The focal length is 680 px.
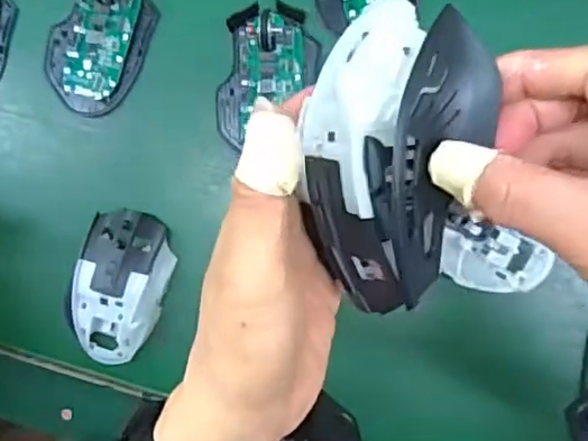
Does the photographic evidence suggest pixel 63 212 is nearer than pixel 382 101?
No

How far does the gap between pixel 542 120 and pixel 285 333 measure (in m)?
0.114

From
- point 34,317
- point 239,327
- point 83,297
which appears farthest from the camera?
point 34,317

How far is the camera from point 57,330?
54.3 centimetres

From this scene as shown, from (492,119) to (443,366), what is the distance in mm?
339

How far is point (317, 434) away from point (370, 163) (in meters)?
0.130

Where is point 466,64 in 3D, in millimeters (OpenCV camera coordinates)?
(57, -52, 231)

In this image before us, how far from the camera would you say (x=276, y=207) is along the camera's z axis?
0.715ft

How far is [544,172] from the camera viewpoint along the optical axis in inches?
8.37

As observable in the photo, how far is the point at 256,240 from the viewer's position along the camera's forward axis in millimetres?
215

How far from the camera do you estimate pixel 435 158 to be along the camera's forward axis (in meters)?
0.232

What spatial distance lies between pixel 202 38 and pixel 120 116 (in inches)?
3.41

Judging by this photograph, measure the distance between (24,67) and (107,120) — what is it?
8.0 centimetres

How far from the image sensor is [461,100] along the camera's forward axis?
23.0 cm

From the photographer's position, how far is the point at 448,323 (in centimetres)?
53.3

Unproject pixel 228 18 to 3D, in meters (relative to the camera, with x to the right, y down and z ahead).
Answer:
(-0.048, -0.148, 0.498)

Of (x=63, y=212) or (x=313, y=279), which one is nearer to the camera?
(x=313, y=279)

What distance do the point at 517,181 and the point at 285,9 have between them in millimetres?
325

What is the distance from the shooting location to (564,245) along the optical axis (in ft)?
0.685

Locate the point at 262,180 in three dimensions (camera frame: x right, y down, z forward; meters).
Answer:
(-0.010, -0.013, 0.215)

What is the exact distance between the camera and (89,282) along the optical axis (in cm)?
48.8

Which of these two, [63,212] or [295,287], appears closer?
[295,287]

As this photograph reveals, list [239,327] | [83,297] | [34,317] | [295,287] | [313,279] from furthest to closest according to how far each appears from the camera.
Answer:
1. [34,317]
2. [83,297]
3. [313,279]
4. [295,287]
5. [239,327]
